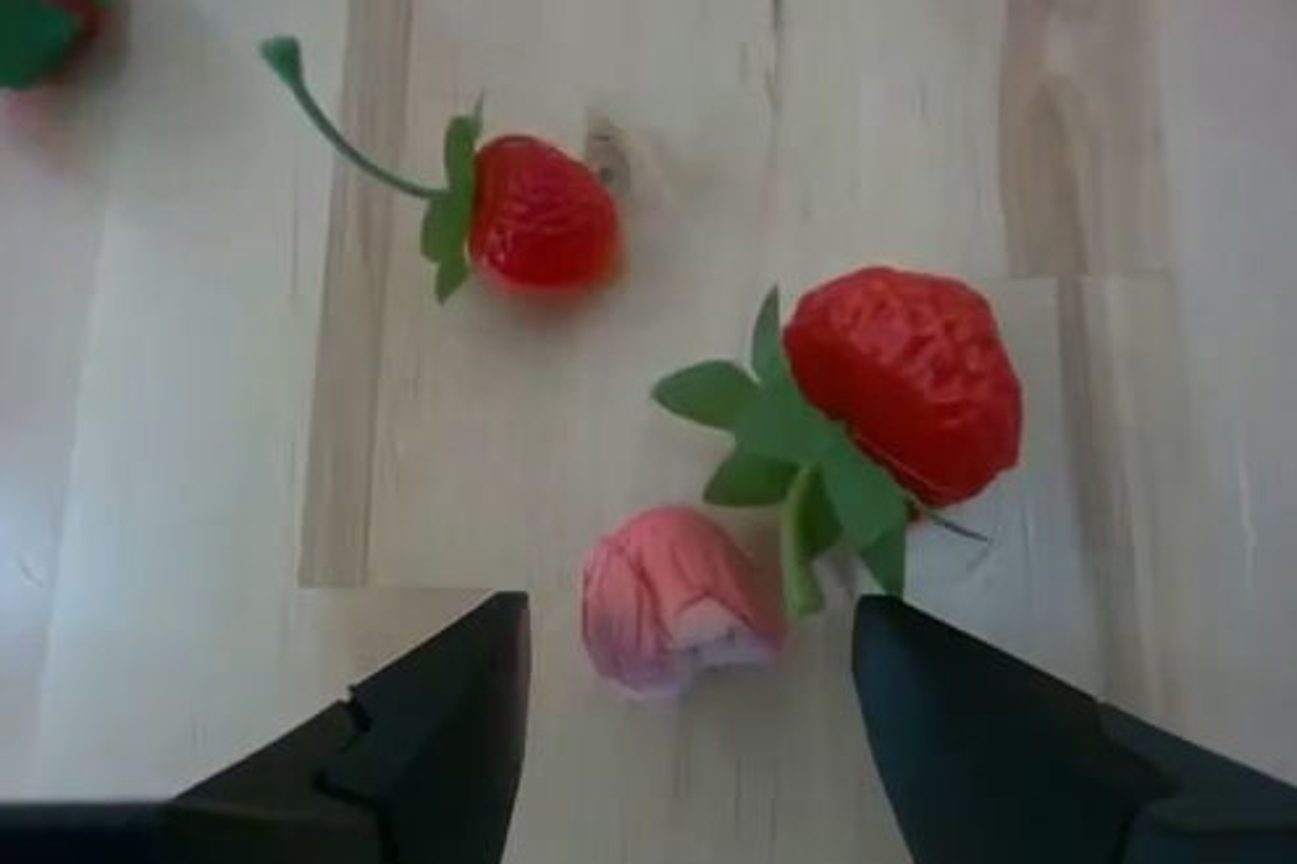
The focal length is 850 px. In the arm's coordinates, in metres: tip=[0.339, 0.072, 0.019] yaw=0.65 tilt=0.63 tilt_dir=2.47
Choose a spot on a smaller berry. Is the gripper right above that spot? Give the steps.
Smaller berry: pixel (534, 216)
Spot straight below the gripper: (695, 629)
Offset right in the image ≈ -0.020 m
Offset up in the image ≈ 0.059 m
Image right, in the arm's axes = (cos(yaw), sin(yaw)) = (cos(0.65), sin(0.65)) = (0.796, 0.605)
Image up, in the arm's axes = (-sin(yaw), cos(yaw)) = (-0.605, 0.796)
Move = offset right × image right + offset up × image up = -0.020 × (0.796, 0.605) + 0.059 × (-0.605, 0.796) = (-0.052, 0.035) m
Target = tip + move = (0.339, 0.072) + (-0.052, 0.035) = (0.287, 0.107) m
Distance to move = √((-0.052)² + 0.035²) = 0.063 m
Lined up (within 0.02 m)? 0.063 ≥ 0.02, so no
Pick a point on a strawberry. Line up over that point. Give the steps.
Strawberry: pixel (886, 389)
Spot straight below the gripper: (695, 629)
Offset right in the image ≈ 0.025 m
Offset up in the image ≈ 0.026 m
Image right, in the arm's axes = (cos(yaw), sin(yaw)) = (cos(0.65), sin(0.65)) = (0.796, 0.605)
Image up, in the arm's axes = (-sin(yaw), cos(yaw)) = (-0.605, 0.796)
Move = offset right × image right + offset up × image up = 0.025 × (0.796, 0.605) + 0.026 × (-0.605, 0.796) = (0.004, 0.036) m
Target = tip + move = (0.339, 0.072) + (0.004, 0.036) = (0.343, 0.108) m
Distance to move = √(0.004² + 0.036²) = 0.036 m
Lined up already (within 0.02 m)? 0.036 ≥ 0.02, so no
